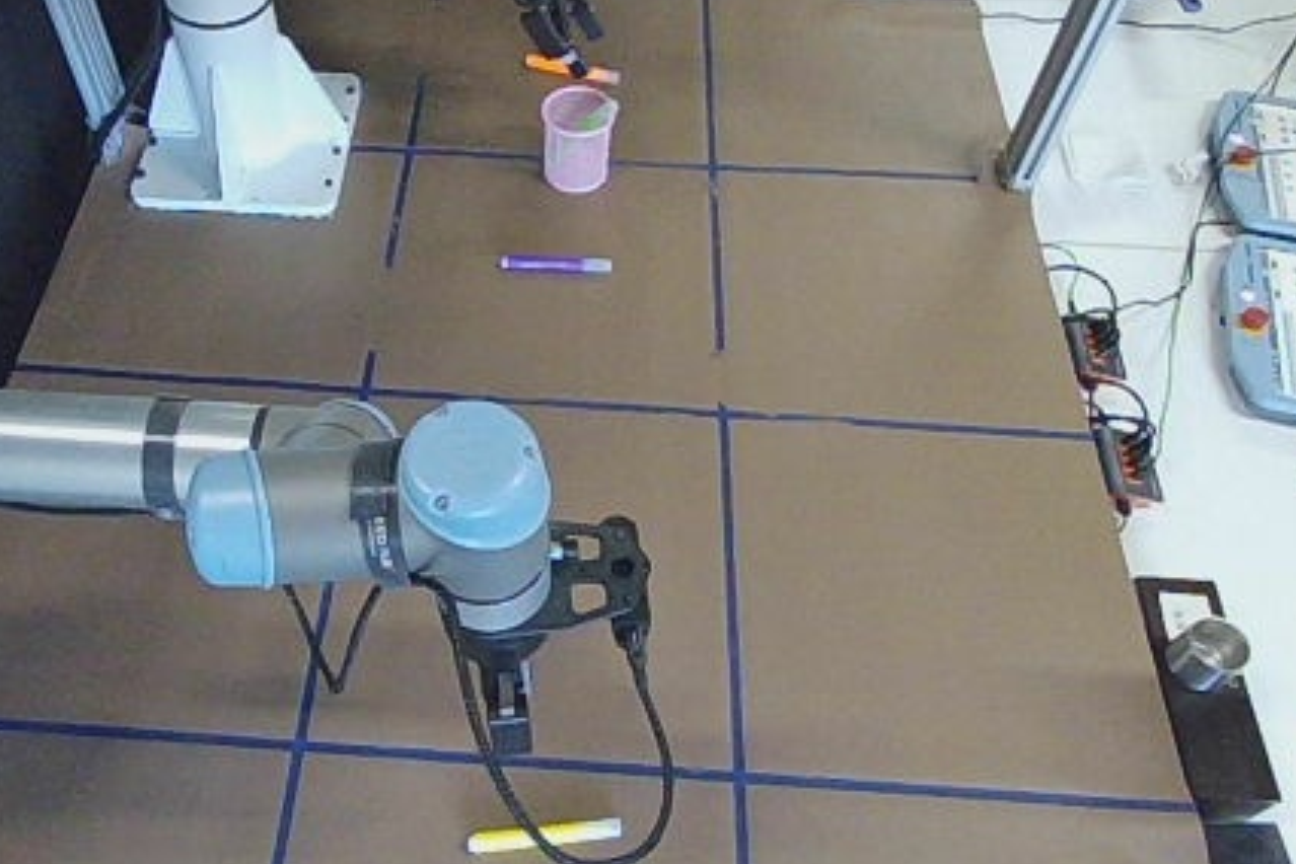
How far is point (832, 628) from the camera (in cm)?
109.0
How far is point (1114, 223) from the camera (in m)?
1.554
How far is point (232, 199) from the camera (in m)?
1.410
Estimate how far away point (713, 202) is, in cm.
143.0
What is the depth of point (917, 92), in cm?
155.4
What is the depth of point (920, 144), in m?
1.497
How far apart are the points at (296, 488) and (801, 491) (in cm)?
72.1
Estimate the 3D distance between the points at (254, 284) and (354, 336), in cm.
14.8
